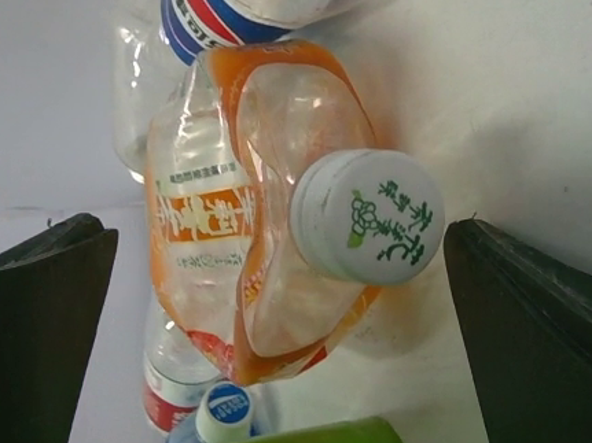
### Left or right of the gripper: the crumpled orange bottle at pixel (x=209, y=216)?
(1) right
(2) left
2

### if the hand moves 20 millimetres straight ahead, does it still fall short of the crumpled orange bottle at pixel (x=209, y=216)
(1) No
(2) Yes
2

